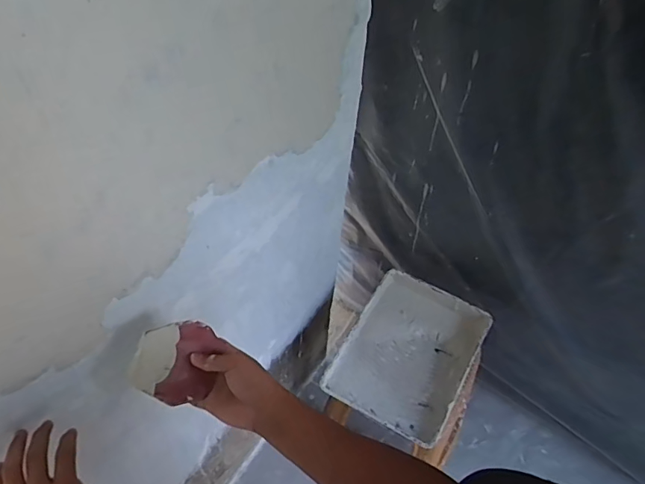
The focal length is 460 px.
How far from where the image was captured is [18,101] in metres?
0.326

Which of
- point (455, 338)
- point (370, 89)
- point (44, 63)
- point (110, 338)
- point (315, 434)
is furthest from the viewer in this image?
point (455, 338)

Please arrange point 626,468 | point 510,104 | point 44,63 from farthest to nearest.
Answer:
point 626,468 → point 510,104 → point 44,63

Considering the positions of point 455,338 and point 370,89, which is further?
point 455,338

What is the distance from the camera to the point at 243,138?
56.3 centimetres

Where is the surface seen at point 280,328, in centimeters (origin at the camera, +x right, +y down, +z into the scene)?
(-9.4, 19.3, 102.1)

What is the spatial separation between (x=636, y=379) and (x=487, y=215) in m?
0.559

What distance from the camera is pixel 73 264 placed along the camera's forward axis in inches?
16.92

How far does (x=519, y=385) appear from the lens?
1.312m

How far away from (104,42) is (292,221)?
0.458 meters

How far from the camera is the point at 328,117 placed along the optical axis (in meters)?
0.726

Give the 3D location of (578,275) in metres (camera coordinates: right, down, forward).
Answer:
(0.504, 0.066, 0.891)

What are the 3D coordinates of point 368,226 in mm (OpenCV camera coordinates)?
(120, -40, 1186)

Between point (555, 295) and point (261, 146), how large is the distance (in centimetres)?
74.8

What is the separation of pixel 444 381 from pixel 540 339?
0.308 meters

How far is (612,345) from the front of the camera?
1.011 metres

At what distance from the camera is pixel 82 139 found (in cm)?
37.6

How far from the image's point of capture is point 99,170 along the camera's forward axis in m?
0.401

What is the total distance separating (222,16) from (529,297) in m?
0.908

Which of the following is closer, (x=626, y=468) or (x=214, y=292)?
(x=214, y=292)

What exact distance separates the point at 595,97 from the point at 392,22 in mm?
334

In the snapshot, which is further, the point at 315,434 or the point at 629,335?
the point at 629,335

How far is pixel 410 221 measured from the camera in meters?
1.092
